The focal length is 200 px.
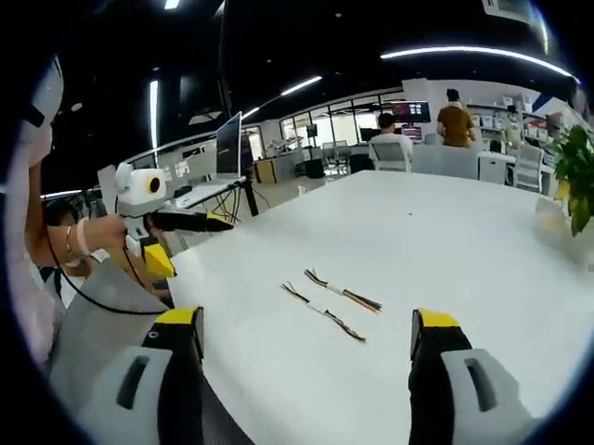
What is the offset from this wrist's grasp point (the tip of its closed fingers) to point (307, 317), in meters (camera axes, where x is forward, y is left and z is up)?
(0.139, 0.005, -0.081)

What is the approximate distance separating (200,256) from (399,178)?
37.40 inches

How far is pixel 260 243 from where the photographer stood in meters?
0.52

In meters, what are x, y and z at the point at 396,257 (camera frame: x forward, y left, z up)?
(0.352, -0.183, -0.063)

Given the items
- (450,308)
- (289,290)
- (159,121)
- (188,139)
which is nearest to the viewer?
(450,308)

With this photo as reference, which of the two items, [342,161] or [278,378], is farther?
[342,161]

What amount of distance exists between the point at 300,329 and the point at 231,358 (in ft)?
0.35

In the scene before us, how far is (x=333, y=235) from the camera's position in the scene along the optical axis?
1.583 feet

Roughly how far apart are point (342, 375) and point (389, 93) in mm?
6271

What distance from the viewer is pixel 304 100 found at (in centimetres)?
532.7

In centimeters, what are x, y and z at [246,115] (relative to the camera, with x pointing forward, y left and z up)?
(501.5, 171.2, 328.7)

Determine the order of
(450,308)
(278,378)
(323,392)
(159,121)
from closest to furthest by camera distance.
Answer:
1. (323,392)
2. (278,378)
3. (450,308)
4. (159,121)

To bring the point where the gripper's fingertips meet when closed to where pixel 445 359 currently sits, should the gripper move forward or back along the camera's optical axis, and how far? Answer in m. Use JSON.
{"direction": "back", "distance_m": 0.079}

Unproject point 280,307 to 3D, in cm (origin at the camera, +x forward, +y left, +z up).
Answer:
(29.5, 3.7, -13.2)

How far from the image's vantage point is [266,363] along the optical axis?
0.20 metres

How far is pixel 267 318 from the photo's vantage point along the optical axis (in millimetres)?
275

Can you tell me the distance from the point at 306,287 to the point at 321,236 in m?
0.18

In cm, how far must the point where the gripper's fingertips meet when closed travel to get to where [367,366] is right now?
13.4

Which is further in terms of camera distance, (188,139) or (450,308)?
(188,139)

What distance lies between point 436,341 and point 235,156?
0.73 meters

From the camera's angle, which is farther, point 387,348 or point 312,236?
point 312,236

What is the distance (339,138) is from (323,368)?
20.502ft

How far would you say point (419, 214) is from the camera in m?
0.50

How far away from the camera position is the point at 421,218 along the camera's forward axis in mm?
476

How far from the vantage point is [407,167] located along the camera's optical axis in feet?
6.66

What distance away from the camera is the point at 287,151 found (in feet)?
17.85

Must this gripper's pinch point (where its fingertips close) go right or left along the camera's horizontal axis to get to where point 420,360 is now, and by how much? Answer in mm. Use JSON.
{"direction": "right", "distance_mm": 39}
